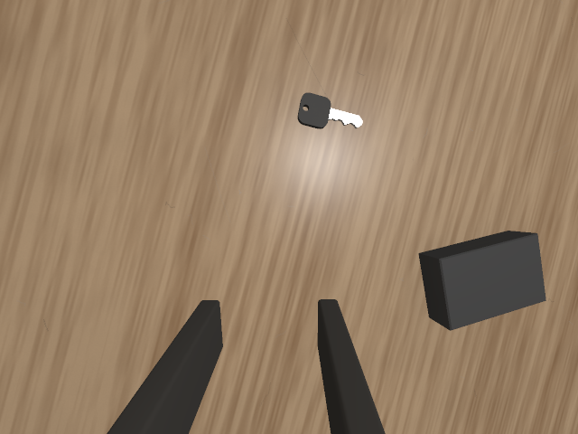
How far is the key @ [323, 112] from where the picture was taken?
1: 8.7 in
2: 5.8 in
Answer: 2: 5.8 in
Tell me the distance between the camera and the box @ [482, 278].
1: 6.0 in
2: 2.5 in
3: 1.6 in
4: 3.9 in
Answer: 1: 6.0 in
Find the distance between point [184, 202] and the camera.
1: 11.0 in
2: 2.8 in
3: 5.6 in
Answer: 3: 5.6 in
